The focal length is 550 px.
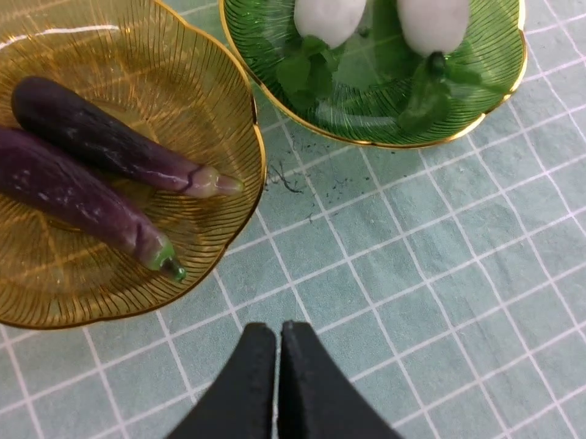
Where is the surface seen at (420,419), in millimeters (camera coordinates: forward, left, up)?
(390, -89, -141)

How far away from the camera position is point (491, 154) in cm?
46.7

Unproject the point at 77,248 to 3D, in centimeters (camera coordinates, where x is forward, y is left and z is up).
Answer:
(37.9, 15.0, -2.0)

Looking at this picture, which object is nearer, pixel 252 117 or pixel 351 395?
pixel 351 395

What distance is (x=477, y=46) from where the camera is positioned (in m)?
0.47

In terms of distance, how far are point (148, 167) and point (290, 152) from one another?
11.5cm

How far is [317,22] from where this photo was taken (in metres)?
0.42

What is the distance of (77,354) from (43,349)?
2.2 cm

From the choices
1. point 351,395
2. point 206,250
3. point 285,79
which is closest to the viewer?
point 351,395

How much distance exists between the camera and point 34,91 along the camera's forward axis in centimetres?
36.1

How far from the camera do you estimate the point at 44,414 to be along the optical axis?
1.136 feet

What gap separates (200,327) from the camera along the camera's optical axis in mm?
381

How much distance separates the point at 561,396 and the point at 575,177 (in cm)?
18.0

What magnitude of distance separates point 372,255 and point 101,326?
20.2cm

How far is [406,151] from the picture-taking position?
44.6cm

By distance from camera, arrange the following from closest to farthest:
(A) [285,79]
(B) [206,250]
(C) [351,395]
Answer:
(C) [351,395], (B) [206,250], (A) [285,79]

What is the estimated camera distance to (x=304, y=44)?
430mm

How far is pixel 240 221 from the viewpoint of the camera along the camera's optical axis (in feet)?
1.23

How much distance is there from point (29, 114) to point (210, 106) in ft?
0.42

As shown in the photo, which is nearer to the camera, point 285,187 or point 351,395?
point 351,395

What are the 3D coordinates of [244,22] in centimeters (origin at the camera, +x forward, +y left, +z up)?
(43.3, 3.8, 15.5)

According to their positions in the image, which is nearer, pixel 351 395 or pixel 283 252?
pixel 351 395

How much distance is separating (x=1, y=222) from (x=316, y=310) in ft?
0.75
